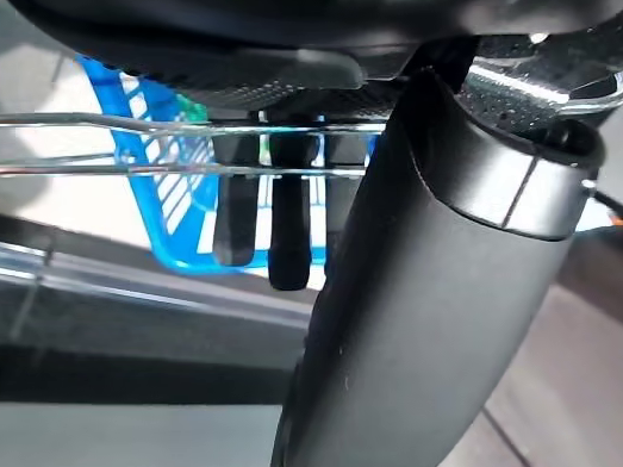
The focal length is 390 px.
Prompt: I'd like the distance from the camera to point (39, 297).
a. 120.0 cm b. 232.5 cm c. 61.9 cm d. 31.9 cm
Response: c

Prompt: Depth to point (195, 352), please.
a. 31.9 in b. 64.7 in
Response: a

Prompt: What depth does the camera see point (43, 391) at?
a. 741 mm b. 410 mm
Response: a

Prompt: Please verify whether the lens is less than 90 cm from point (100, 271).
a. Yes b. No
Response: a

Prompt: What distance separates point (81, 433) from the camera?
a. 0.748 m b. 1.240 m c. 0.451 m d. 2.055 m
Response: a

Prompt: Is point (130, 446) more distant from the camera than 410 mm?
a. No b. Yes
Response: b

